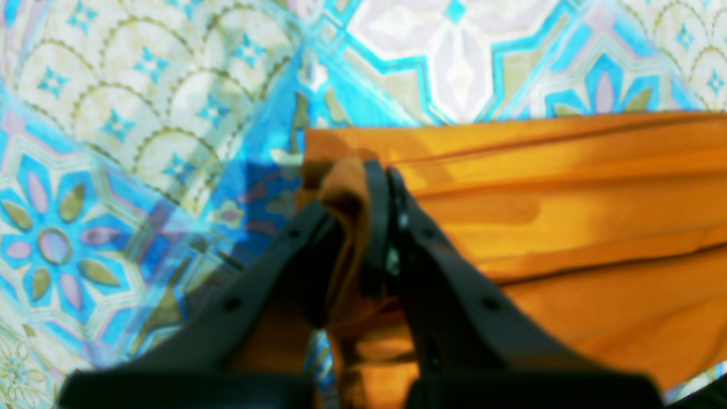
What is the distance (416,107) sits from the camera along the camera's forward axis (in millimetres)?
129

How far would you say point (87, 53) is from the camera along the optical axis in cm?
11.9

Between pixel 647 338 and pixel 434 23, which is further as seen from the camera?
pixel 647 338

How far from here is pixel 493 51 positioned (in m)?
0.12

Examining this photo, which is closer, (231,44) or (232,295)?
(232,295)

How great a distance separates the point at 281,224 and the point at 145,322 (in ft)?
0.27

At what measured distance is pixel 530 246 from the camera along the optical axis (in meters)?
0.13

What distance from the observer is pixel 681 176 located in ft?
0.43

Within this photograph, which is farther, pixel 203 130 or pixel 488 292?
pixel 203 130

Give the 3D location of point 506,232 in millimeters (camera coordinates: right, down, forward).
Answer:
(58, 10, 131)

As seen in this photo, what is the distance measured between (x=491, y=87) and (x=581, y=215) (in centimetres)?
6.7

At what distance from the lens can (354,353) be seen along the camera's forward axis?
13.9cm

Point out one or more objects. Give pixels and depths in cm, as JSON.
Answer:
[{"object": "T-shirt", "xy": [568, 198], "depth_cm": 13.1}, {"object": "blue-and-cream patterned cloth", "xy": [142, 114], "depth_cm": 12.5}]

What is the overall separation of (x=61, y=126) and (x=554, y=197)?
207 millimetres

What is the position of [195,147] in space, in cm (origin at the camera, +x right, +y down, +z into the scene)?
(-7.3, -2.5, 12.9)

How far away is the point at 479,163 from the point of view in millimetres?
125

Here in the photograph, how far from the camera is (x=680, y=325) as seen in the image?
0.15 m

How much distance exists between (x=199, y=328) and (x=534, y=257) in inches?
5.12
